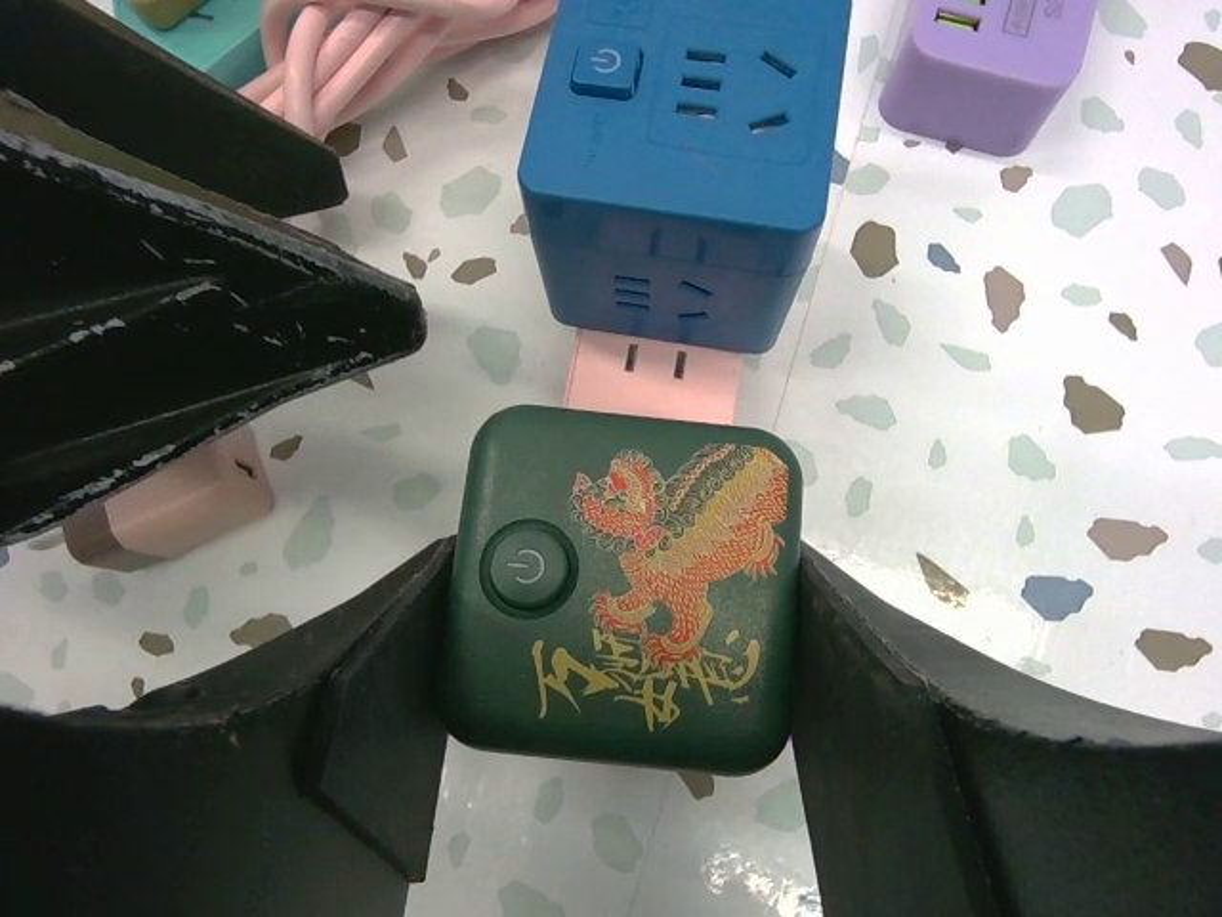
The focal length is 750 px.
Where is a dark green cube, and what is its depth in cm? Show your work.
Position in the image: (625, 587)
Endpoints: (453, 572), (795, 606)
Span in the image = sqrt((795 - 453)^2 + (606 - 572)^2) = 344 px
Actual span ≈ 5.5 cm
Distance from the camera = focal length * actual span / span in the image = 750 * 5.5 / 344 = 12.0 cm
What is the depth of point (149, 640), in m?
0.209
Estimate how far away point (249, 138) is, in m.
0.166
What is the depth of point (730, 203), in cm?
13.8
